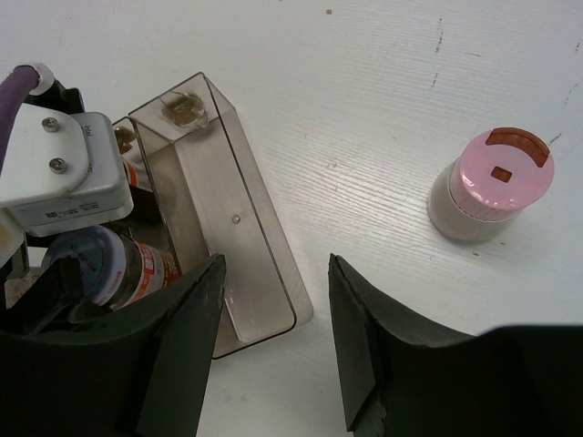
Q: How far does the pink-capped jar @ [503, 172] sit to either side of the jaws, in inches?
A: 4.7 right
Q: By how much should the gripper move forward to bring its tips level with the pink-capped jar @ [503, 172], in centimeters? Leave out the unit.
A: 6.1
